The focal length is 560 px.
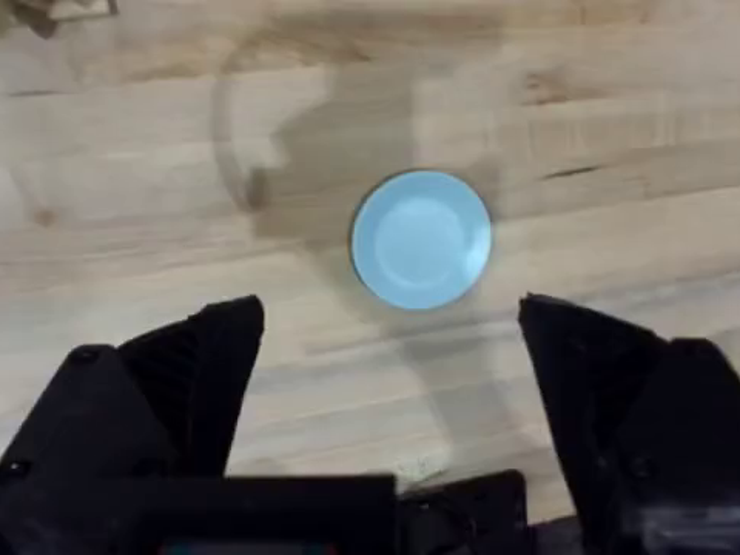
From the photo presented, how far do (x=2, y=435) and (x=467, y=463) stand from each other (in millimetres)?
386

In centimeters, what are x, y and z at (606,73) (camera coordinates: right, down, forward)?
(19.1, -16.5, 44.7)

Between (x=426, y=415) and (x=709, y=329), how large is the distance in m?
0.29

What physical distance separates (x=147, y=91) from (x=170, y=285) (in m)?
0.14

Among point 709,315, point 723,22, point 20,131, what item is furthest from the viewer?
point 709,315

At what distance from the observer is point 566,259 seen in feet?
1.59

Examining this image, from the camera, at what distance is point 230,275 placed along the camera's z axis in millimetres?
440

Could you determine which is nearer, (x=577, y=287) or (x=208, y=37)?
(x=208, y=37)

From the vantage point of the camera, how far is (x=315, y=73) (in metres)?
0.41

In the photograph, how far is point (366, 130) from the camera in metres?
0.43

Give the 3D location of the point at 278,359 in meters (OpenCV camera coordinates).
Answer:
(-0.075, 0.068, 0.465)

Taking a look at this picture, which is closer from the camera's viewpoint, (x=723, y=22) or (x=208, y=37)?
(x=208, y=37)

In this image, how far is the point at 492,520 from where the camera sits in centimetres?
53.2

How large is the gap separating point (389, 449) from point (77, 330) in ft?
0.90

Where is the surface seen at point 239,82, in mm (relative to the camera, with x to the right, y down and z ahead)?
(-93, -140, 405)

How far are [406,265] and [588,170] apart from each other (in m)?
0.17

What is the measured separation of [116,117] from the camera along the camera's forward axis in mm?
398

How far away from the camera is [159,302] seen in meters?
0.44

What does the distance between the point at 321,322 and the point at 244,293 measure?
66mm

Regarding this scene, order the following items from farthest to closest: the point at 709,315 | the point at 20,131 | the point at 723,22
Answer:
the point at 709,315
the point at 723,22
the point at 20,131

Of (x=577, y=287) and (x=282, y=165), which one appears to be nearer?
(x=282, y=165)

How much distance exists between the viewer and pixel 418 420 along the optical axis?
50.3cm

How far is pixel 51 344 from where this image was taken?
43.2 cm
